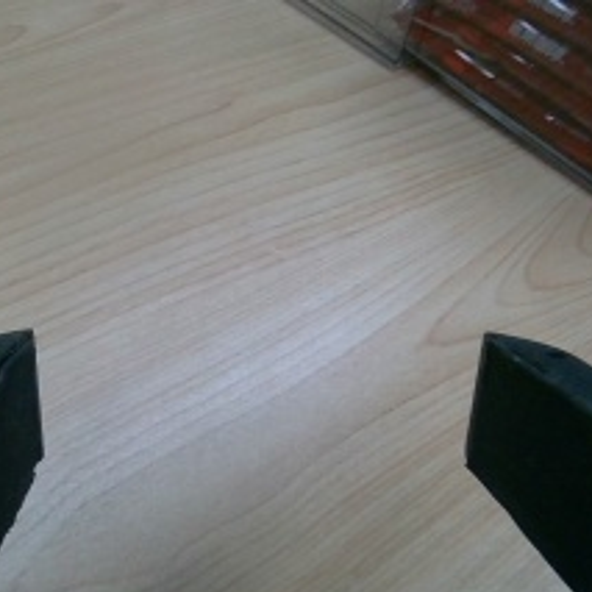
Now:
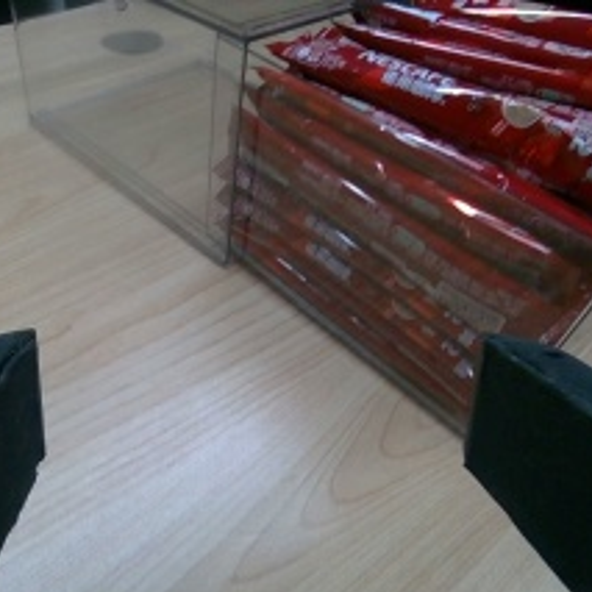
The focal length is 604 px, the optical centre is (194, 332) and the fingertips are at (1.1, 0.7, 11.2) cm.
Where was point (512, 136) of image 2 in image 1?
out of view
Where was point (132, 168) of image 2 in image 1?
out of view
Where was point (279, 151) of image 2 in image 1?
out of view
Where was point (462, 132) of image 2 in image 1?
out of view
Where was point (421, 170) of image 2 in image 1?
out of view
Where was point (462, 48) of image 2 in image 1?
out of view
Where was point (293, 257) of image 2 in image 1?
[485, 45]
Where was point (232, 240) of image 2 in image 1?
[407, 38]
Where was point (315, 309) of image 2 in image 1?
[500, 112]
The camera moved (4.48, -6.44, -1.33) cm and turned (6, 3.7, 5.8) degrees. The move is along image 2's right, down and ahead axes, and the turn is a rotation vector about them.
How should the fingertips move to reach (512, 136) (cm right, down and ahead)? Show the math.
Same point in image 1: out of view, so can't triangulate
Estimated depth: about 18.9 cm
Right of the camera: about 10.1 cm
Down from the camera: about -6.2 cm
From the fingertips = (right, down, depth) - fingertips = (10.1, -6.2, 18.9) - (1.1, 0.7, 11.2) = (9.0, -6.9, 7.7) cm
If I closed now, would that point be between the fingertips? no
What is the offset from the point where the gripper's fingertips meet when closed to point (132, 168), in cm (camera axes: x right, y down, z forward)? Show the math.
Same point in image 1: out of view, so can't triangulate
Estimated depth: about 31.6 cm
Right of the camera = (x - centre x) * depth / focal length = (132 - 194) * 31.6 / 604 = -3.2 cm
Down from the camera = (y - centre y) * depth / focal length = (168 - 332) * 31.6 / 604 = -8.6 cm
From the fingertips = (right, down, depth) - fingertips = (-3.2, -8.6, 31.6) - (1.1, 0.7, 11.2) = (-4.3, -9.3, 20.4) cm
If I closed now, would that point be between the fingertips? no
